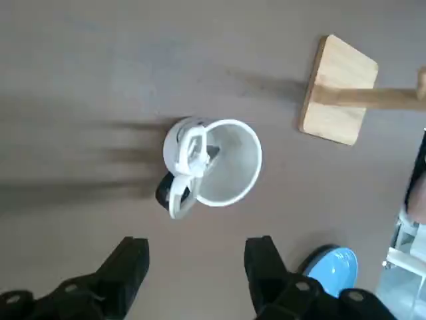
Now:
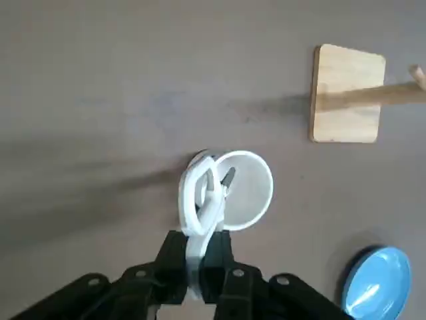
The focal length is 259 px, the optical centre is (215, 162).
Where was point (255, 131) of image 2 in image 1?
[248, 108]
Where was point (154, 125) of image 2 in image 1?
[145, 74]
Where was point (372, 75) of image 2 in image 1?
[364, 79]
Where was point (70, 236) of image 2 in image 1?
[21, 182]
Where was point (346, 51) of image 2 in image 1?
[348, 48]
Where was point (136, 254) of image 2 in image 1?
[98, 216]
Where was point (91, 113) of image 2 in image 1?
[73, 40]
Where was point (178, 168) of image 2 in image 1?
[163, 129]
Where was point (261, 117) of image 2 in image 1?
[257, 94]
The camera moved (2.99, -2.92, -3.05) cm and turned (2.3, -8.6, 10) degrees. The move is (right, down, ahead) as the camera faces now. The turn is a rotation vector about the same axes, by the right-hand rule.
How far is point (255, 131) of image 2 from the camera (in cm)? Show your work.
Same point in image 1: (248, 108)
Lens distortion: small
Corrected for the turn = (248, 108) rotated by (-2.3, 8.6, -10) degrees = (279, 109)
Shift in x = 279 − 255 = 24 px
Pixels from centre = 279 − 215 = 64 px
Depth = (focal length × move right − pixels from centre × move ahead) ÷ shift = (259 × 2.99 − 64 × (-3.05)) ÷ 24 = (774.41 − (-195.2)) ÷ 24 = 969.61 ÷ 24 = 40.4 cm
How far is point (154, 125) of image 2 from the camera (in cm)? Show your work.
Same point in image 1: (145, 74)
Lens distortion: small
Corrected for the turn = (145, 74) rotated by (-2.3, 8.6, -10) degrees = (173, 98)
Shift in y = 98 − 125 = -27 px
Pixels from centre = 98 − 162 = -64 px
Depth = (focal length × move down − pixels from centre × move ahead) ÷ shift = (259 × (-2.92) − (-64) × (-3.05)) ÷ (-27) = (-756.28 − 195.2) ÷ (-27) = -951.48 ÷ (-27) = 35.2 cm
